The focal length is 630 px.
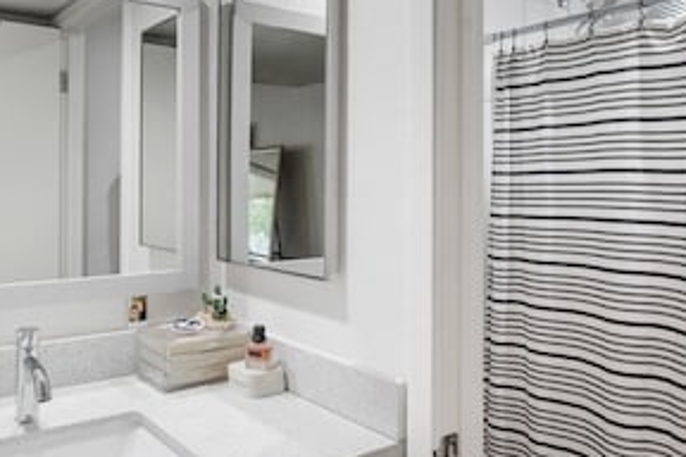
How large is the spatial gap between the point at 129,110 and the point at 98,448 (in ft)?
2.63

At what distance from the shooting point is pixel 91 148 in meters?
1.45

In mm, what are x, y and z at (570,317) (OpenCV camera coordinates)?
(689, 275, 2195)

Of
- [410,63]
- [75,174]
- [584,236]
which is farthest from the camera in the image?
[584,236]

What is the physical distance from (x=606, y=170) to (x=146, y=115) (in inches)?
55.5

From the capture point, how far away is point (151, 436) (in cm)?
124

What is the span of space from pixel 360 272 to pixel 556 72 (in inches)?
48.5

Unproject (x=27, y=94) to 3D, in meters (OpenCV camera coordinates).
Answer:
(-0.74, -0.31, 1.33)

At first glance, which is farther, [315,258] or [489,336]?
[489,336]

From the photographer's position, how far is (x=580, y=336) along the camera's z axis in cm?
218

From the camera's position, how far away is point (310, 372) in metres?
1.41

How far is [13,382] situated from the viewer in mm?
1292

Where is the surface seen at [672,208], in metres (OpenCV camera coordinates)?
(0.90, -0.07, 1.99)

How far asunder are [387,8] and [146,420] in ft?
3.16

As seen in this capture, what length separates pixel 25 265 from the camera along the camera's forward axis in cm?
134

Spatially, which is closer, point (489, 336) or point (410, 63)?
point (410, 63)

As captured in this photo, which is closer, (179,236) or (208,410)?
(208,410)

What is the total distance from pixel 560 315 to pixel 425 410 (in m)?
1.15

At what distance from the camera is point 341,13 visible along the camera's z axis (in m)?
1.34

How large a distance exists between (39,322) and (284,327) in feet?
1.89

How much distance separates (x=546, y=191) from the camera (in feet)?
7.33

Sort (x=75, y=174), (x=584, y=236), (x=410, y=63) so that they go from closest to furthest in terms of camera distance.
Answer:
1. (x=410, y=63)
2. (x=75, y=174)
3. (x=584, y=236)

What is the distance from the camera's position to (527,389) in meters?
2.31
